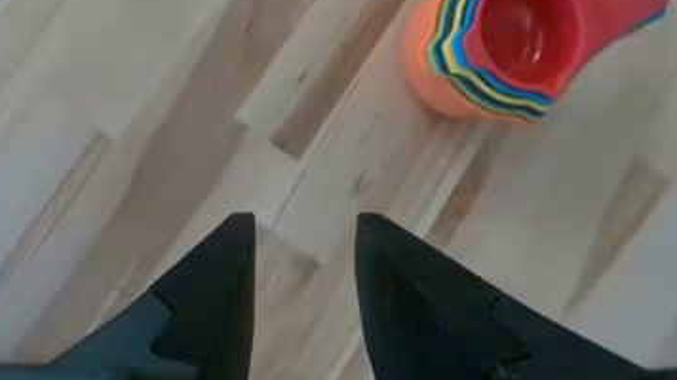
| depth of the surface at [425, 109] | 374 mm. |
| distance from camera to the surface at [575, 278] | 411 mm. |
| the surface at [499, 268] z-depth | 393 mm. |
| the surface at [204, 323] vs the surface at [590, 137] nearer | The surface at [204, 323]. |
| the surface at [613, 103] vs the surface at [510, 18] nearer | The surface at [510, 18]. |
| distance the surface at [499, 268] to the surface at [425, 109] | 107 mm. |
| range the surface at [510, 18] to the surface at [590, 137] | 119 mm. |
